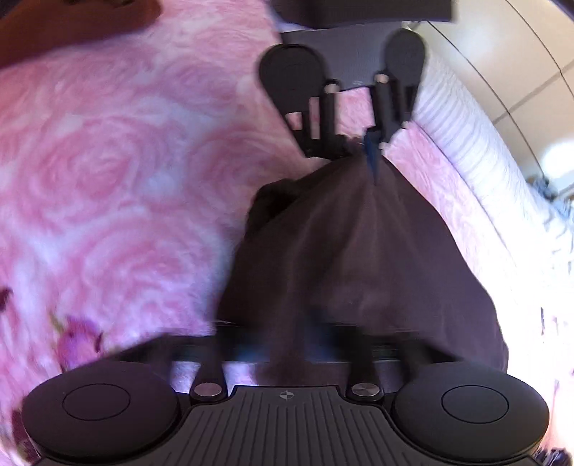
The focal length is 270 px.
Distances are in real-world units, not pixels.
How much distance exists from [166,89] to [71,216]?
0.14m

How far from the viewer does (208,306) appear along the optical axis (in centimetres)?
14.2

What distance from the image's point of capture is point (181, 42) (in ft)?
0.73

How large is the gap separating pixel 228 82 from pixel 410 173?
282 mm

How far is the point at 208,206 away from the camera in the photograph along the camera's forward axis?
0.17m

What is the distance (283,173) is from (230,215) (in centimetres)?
6.9

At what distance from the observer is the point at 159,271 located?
13.5 cm

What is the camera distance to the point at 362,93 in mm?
399

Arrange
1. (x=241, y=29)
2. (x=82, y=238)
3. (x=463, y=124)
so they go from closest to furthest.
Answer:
(x=82, y=238), (x=241, y=29), (x=463, y=124)

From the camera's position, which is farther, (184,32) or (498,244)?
(498,244)

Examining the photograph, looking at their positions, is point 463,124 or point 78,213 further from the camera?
point 463,124

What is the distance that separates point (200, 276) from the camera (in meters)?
0.15

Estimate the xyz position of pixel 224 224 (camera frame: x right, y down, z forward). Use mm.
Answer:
(-43, -16, 170)

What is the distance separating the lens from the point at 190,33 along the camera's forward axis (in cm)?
23.7

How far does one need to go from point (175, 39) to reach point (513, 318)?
785mm

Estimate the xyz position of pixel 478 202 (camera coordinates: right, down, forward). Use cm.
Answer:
(44.8, -11.3, 52.0)

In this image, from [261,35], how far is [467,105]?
0.47 meters

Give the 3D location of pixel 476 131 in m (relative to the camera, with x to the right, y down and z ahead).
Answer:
(0.416, -0.266, 0.450)

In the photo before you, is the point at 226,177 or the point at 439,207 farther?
the point at 439,207

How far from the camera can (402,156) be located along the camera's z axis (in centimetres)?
36.9

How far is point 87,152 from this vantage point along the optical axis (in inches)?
5.14

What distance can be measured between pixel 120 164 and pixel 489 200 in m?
0.70

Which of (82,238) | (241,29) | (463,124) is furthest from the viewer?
(463,124)
